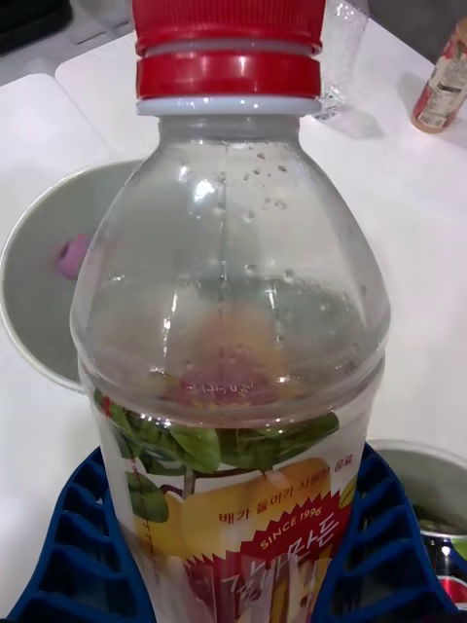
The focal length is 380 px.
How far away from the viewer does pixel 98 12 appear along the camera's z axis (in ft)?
6.97

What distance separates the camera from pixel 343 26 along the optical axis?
53.3cm

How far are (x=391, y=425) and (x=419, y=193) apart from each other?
0.37m

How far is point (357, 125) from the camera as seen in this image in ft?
2.16

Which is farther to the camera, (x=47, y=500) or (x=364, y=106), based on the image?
(x=364, y=106)

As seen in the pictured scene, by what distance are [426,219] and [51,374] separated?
563 millimetres

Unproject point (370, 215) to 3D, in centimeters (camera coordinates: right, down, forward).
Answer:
(21.4, -15.0, 58.0)

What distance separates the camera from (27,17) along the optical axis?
6.445 ft

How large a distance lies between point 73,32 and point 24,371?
2305 mm

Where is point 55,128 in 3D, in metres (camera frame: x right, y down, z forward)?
(-0.298, -0.320, 0.650)

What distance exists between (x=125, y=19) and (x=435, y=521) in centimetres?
266.5

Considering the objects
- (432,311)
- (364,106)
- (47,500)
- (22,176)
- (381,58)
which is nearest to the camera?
(47,500)

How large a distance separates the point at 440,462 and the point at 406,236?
0.41 metres

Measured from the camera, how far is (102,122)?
0.66 meters

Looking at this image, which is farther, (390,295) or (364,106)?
(364,106)

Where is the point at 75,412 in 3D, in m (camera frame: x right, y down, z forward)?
(-0.188, 0.120, 0.465)

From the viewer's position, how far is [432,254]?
0.56 meters

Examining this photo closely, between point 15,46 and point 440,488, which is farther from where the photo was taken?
point 15,46

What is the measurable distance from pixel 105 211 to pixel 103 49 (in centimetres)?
57.7

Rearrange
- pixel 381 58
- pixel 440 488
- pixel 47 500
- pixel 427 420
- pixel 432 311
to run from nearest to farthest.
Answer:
pixel 440 488 → pixel 47 500 → pixel 427 420 → pixel 432 311 → pixel 381 58

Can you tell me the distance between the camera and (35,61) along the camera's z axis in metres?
1.93

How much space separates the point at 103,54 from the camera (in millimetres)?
728

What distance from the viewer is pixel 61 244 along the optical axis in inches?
13.59
